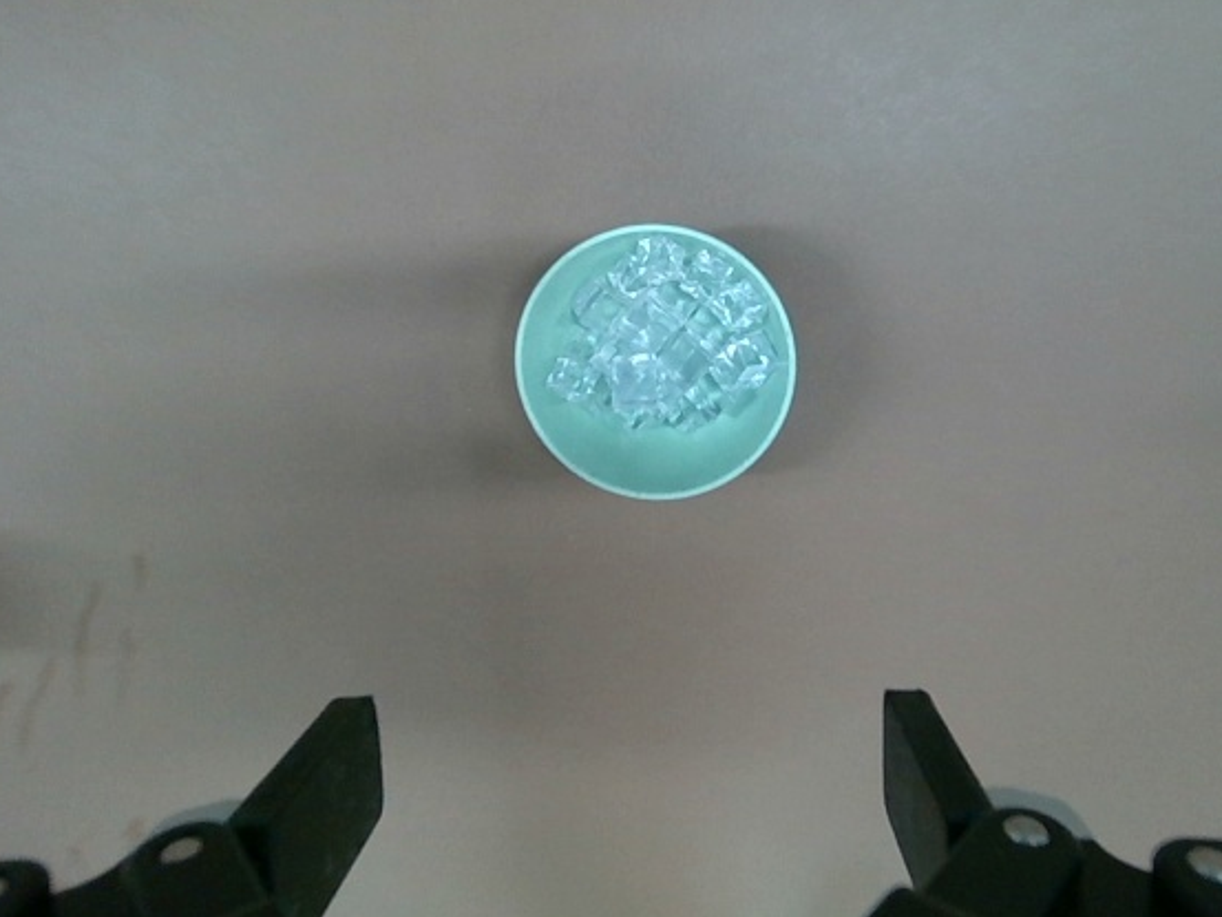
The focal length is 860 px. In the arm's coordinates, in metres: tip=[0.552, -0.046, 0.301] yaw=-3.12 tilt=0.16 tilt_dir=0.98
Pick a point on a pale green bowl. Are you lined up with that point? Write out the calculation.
Pale green bowl: at (650, 465)
Spot straight below the gripper: (710, 382)
Error right in the picture ≈ -0.030 m
Error up in the picture ≈ -0.041 m
Picture right, in the arm's axes = (cos(yaw), sin(yaw)) = (cos(-3.12), sin(-3.12)) = (-1.000, -0.022)
Picture up, in the arm's axes = (-sin(yaw), cos(yaw)) = (0.022, -1.000)
Move = error right * picture right + error up * picture up = -0.030 * (-1.000, -0.022) + (-0.041) * (0.022, -1.000) = (0.029, 0.042) m
New position = tip + move = (0.552, -0.046) + (0.029, 0.042) = (0.581, -0.004) m
Distance to move = sqrt(0.029^2 + 0.042^2) = 0.051 m
Lined up (within 0.02 m)? 0.051 >= 0.02, so no
